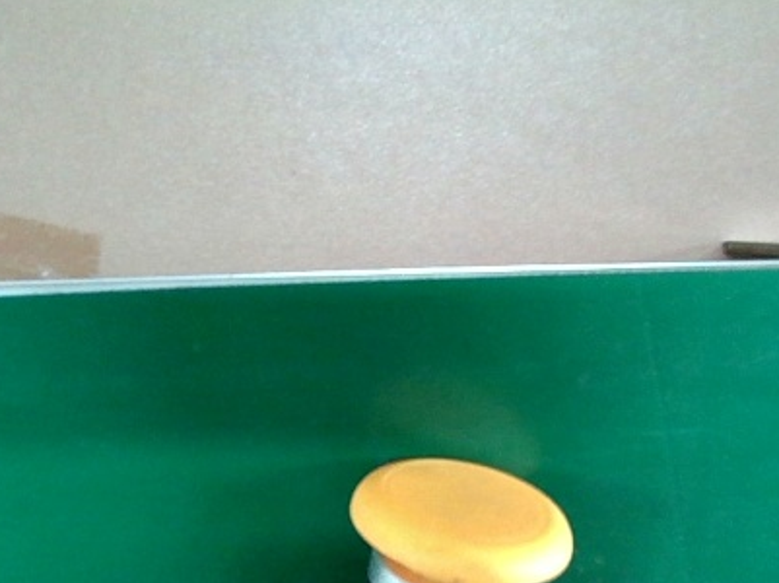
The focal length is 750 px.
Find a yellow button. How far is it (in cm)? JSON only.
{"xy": [465, 531], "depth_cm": 12.4}
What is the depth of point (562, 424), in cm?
14.5
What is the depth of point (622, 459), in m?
0.148
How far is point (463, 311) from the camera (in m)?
0.139
